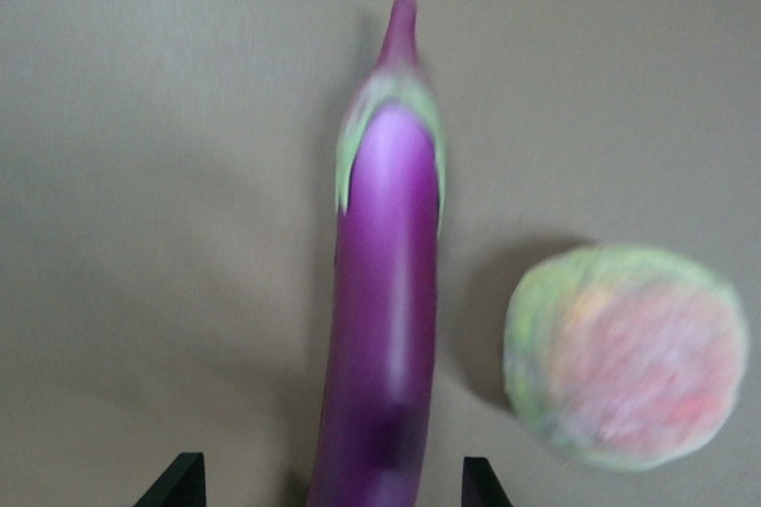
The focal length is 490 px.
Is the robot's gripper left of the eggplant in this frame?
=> Yes
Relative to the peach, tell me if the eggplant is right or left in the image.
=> Left
